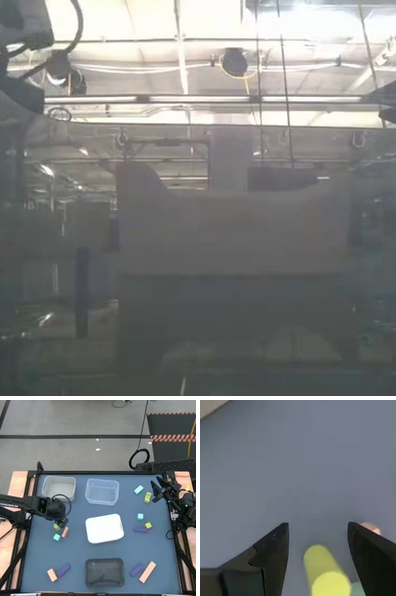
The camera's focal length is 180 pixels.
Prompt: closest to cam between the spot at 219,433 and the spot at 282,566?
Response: the spot at 282,566

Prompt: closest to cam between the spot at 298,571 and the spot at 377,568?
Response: the spot at 377,568

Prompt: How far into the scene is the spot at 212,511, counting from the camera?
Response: 7.2 inches

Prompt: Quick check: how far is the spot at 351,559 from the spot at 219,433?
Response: 7.6 inches

